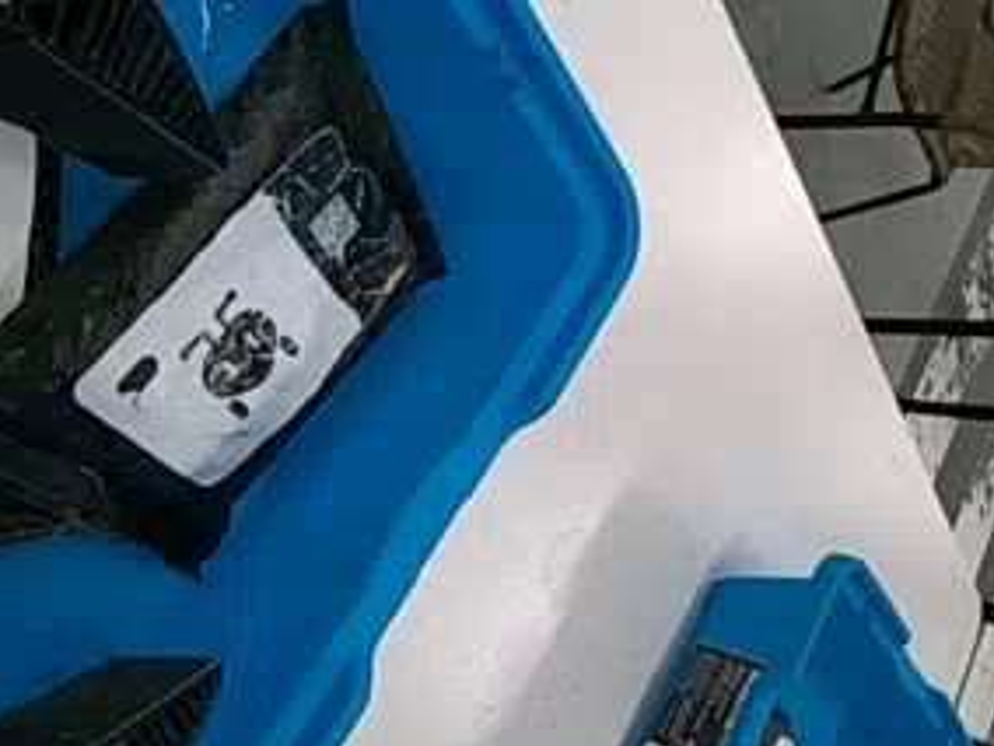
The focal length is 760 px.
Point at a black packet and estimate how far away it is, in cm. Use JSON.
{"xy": [22, 464], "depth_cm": 17.1}
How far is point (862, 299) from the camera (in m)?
2.190
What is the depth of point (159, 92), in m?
0.136
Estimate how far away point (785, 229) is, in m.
0.438
